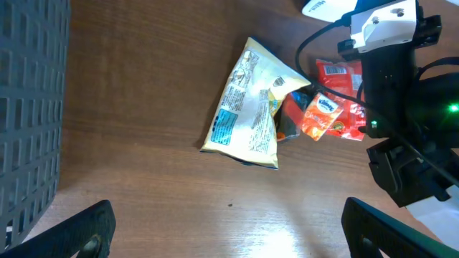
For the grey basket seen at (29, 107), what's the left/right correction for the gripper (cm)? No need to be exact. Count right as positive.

-20

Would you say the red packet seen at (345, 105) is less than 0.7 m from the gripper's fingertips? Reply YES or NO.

YES

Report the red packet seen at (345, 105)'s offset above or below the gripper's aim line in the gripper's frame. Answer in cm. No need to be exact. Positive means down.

8

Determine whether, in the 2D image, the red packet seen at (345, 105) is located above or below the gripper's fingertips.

above

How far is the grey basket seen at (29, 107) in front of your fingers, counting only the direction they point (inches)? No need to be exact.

6

